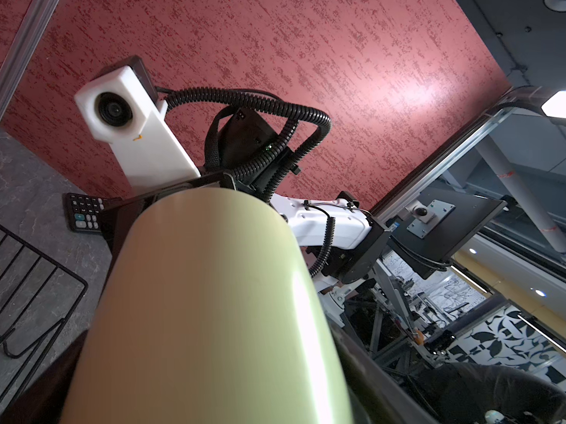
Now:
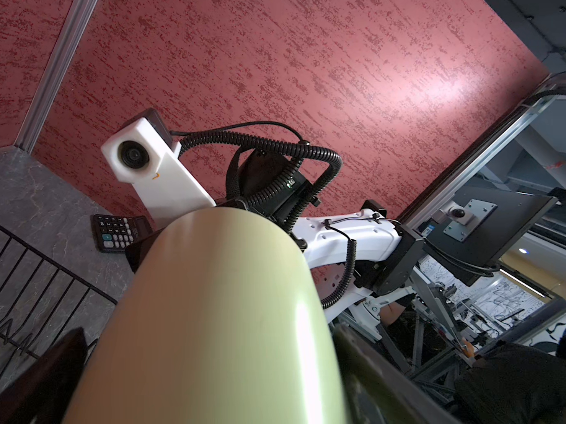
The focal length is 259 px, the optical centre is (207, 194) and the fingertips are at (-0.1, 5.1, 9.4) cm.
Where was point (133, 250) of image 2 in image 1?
[107, 216]
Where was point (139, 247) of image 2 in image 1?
[115, 214]
